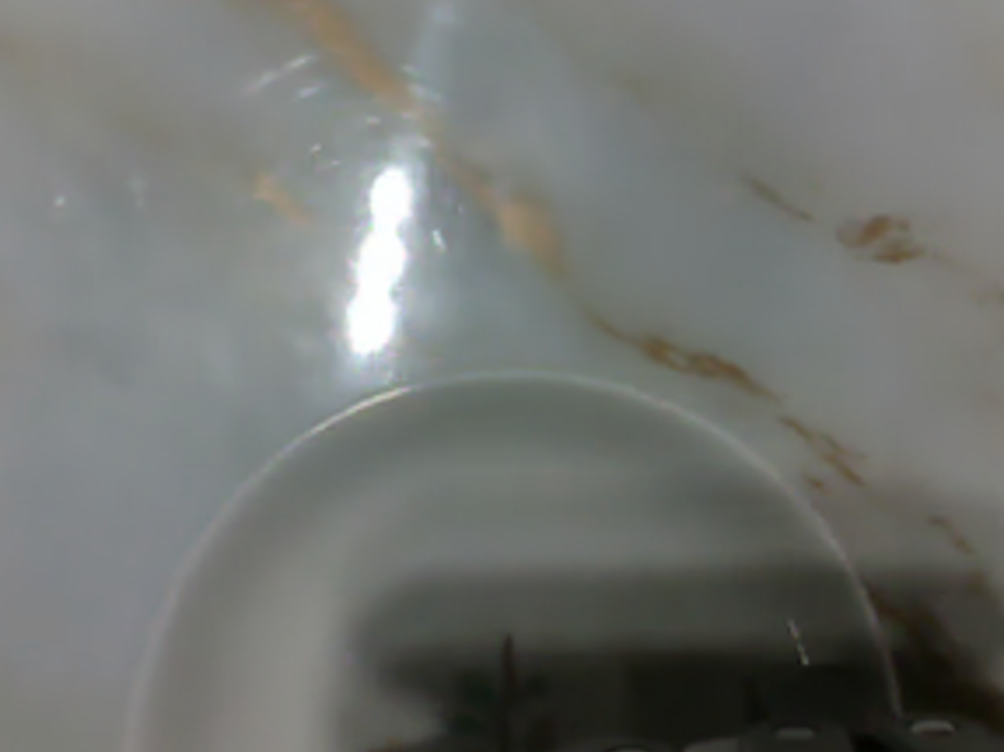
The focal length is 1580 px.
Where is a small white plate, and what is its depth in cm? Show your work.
Pixel: (508, 522)
Opposite edges: (132, 720), (774, 480)
Size in the image = √((774 − 132)² + (720 − 480)²) = 685 px
Actual size ≈ 9.6 cm
Distance from the camera = focal length × actual size / size in the image = 1580 × 9.6 / 685 = 22.1 cm
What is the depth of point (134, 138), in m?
0.225
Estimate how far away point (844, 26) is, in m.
0.235
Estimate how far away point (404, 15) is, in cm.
22.9
